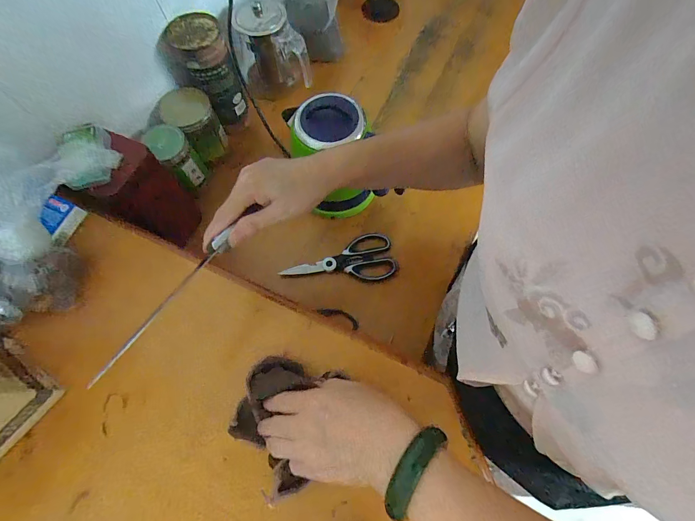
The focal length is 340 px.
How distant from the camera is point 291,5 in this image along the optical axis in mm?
647

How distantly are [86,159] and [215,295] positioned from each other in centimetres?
21.2

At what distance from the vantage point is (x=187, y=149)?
1.880 ft

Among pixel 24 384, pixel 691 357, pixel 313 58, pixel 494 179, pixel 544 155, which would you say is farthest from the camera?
pixel 313 58

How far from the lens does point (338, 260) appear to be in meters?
0.584

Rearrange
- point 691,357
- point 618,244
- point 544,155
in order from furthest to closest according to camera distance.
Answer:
1. point 544,155
2. point 618,244
3. point 691,357

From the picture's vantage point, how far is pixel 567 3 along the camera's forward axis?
199 millimetres

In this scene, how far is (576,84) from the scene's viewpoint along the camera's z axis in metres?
0.189

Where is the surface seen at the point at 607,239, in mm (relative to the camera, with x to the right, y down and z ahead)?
(133, -11, 171)

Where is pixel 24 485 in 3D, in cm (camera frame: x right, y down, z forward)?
(-33.1, 23.2, 34.4)

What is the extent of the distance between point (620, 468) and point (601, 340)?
3.12 inches

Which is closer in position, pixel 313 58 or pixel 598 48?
pixel 598 48

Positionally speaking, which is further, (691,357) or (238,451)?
(238,451)

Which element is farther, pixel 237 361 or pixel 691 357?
pixel 237 361

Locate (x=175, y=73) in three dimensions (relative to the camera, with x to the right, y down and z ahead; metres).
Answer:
(-0.292, -0.316, 0.568)

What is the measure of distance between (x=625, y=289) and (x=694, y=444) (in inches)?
2.63

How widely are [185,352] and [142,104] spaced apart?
50.6 cm

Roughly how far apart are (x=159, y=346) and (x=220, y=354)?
6.9 cm

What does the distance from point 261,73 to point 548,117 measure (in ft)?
2.033

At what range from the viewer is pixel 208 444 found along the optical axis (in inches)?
14.06

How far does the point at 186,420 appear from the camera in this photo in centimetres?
36.7

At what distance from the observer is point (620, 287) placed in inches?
6.51

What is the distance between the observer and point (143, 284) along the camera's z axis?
1.386 ft
